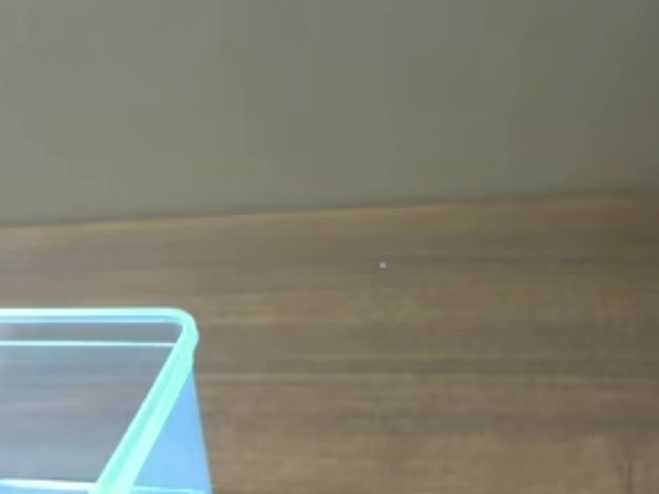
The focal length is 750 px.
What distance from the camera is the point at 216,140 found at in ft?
2.099

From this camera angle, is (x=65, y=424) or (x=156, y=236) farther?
(x=156, y=236)

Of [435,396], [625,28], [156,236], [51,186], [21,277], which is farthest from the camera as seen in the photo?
[51,186]

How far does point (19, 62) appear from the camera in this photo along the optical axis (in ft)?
2.070

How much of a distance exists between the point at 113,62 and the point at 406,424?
0.403 m

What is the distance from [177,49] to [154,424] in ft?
1.359

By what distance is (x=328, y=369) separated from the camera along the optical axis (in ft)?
1.449

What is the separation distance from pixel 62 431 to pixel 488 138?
396mm

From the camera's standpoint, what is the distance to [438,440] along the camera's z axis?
377 millimetres

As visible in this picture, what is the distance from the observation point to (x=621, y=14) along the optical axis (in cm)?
54.4

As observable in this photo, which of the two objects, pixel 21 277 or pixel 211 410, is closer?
pixel 211 410

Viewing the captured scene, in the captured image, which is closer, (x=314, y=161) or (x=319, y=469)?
(x=319, y=469)

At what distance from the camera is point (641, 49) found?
55.3 cm

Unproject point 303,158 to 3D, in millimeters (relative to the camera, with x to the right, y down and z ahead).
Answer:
(-23, -76, 636)

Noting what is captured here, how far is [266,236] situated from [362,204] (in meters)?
0.093

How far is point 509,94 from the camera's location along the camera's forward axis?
58.5 centimetres

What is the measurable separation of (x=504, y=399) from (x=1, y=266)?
17.37 inches

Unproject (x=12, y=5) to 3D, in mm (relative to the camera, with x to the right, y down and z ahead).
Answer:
(-263, -201, 607)

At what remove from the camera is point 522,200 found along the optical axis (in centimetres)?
61.6

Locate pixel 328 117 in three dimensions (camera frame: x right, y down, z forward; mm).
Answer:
(-1, -108, 615)

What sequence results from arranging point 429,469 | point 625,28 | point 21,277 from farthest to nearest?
point 21,277 → point 625,28 → point 429,469

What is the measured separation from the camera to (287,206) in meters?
0.660

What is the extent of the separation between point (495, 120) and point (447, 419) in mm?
291
